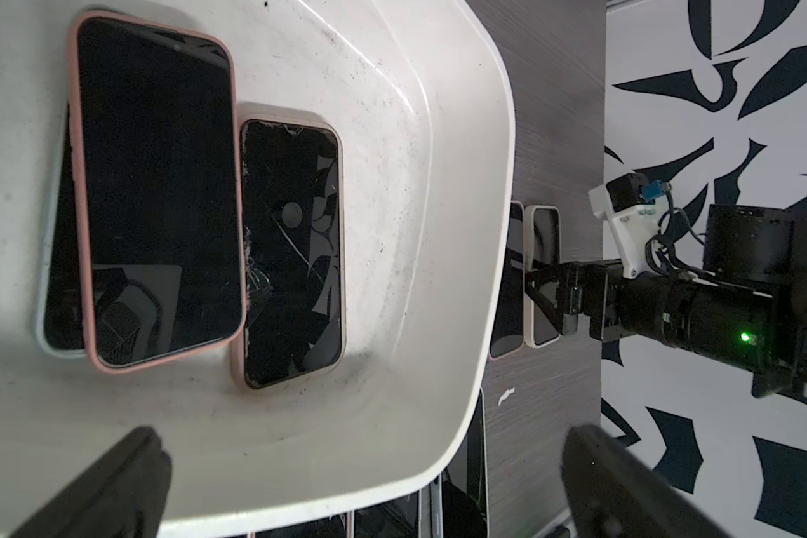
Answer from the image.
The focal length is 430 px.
**Question:** Required end-effector translation to the top phone at (153,100)?
(1) 9.3 cm left, 4.3 cm down, 13.8 cm forward
(2) 9.3 cm left, 4.3 cm up, 13.8 cm forward
(3) 9.3 cm right, 4.3 cm up, 13.8 cm forward
(4) 9.3 cm right, 4.3 cm down, 13.8 cm forward
**Answer:** (2)

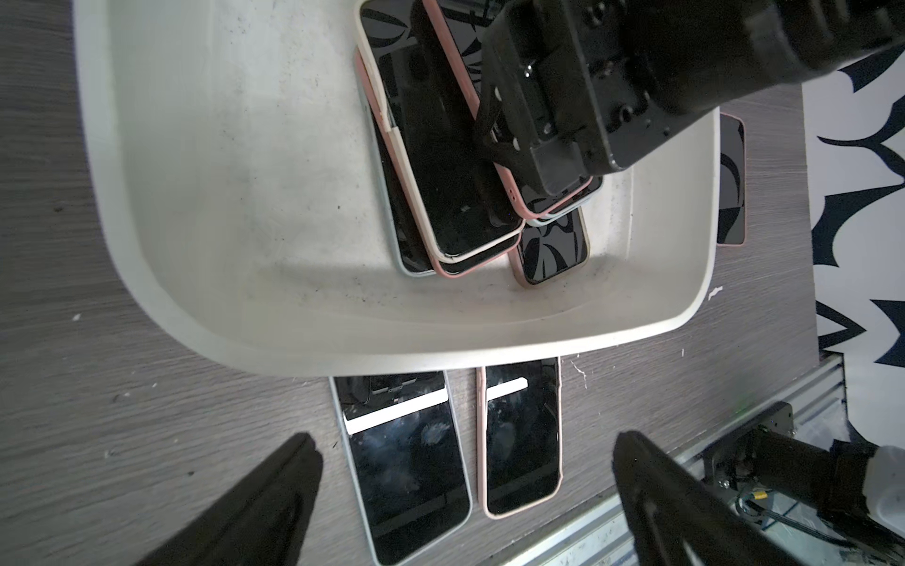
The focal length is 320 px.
**Question:** Required end-effector translation to the pink-cased phone at (482,472)?
(1) 1.9 cm right, 14.7 cm down, 8.9 cm forward
(2) 1.9 cm right, 14.7 cm up, 8.9 cm forward
**Answer:** (1)

